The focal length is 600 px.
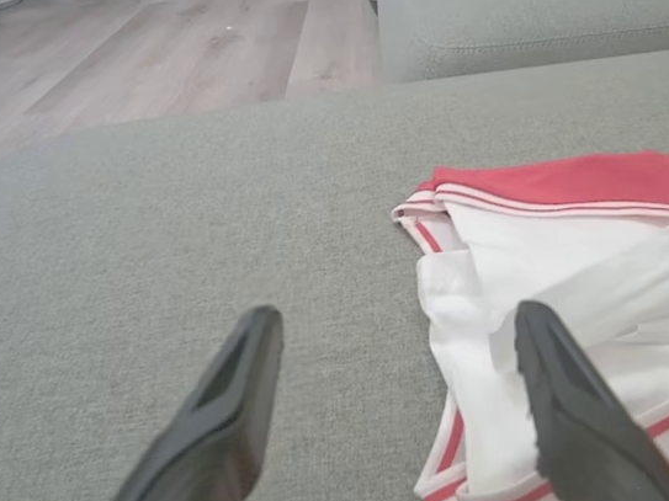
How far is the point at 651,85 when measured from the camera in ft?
1.26

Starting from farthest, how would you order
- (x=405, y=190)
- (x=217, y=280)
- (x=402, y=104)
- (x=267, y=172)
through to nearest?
(x=402, y=104)
(x=267, y=172)
(x=405, y=190)
(x=217, y=280)

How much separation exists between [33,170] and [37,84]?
1701 mm

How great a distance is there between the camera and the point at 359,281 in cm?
26.9

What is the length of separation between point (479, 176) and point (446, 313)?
0.09 metres

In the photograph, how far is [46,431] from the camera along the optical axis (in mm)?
237

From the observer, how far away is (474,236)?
244mm

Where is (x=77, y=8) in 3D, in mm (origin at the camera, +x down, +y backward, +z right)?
(-1106, -2873, -1165)

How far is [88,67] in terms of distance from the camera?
2034 mm

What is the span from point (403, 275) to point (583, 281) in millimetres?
88

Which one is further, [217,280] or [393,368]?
[217,280]

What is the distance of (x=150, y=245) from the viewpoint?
0.32 meters

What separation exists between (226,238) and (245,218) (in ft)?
0.06

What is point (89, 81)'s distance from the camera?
1.90 m

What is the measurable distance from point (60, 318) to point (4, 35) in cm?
274.3

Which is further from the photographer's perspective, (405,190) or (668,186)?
(405,190)

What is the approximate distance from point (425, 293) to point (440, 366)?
0.03m

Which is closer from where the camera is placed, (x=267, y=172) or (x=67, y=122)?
(x=267, y=172)

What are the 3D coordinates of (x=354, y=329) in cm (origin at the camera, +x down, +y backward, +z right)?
(3.2, -24.6, 0.8)

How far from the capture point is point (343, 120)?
41.9cm

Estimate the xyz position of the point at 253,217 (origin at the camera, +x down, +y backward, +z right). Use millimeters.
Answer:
(-18, -327, -42)

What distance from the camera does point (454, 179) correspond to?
0.29 m

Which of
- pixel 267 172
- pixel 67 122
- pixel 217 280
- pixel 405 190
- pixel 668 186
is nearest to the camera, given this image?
pixel 668 186
